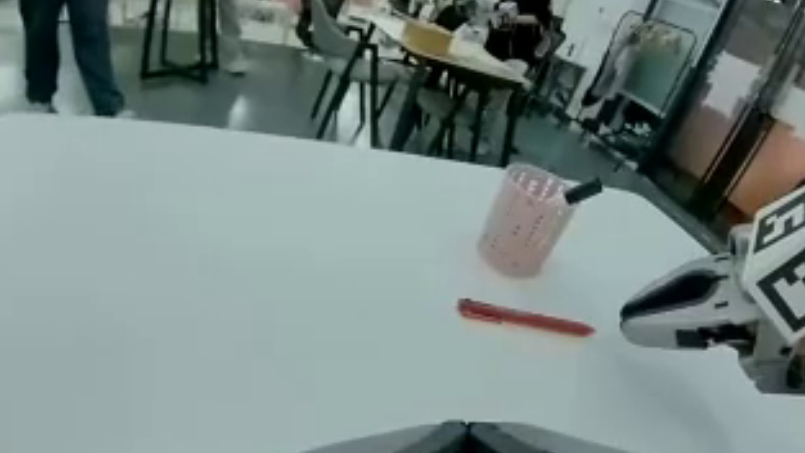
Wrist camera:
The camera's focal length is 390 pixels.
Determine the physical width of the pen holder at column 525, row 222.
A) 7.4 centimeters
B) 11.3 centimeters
A

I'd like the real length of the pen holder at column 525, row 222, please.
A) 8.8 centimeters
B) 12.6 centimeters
B

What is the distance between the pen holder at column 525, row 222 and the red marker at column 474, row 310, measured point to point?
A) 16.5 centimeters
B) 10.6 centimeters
B

